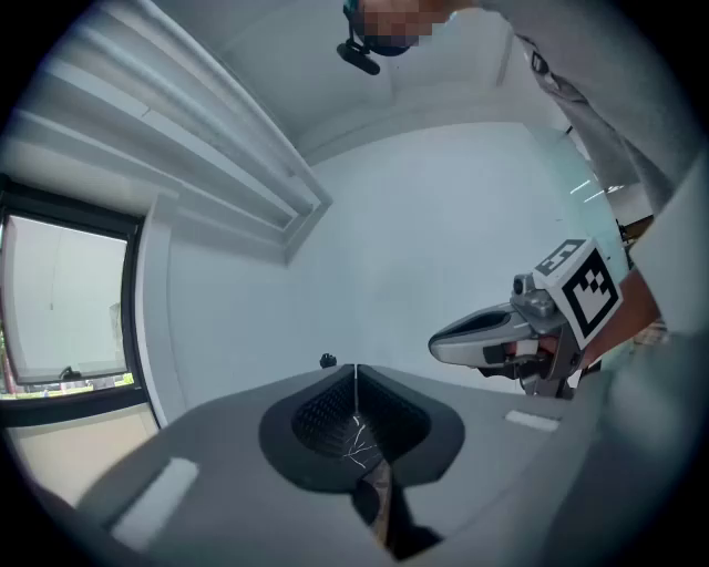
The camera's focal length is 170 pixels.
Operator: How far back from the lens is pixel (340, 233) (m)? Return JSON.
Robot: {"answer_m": 1.246}
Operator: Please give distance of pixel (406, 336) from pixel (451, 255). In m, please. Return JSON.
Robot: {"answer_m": 0.612}
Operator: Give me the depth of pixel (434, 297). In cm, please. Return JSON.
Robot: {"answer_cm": 101.7}
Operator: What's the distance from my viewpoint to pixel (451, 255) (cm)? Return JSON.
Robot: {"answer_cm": 98.9}
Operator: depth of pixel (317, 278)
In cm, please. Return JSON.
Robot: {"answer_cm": 128.7}
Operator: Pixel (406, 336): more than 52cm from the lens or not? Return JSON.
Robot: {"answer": true}
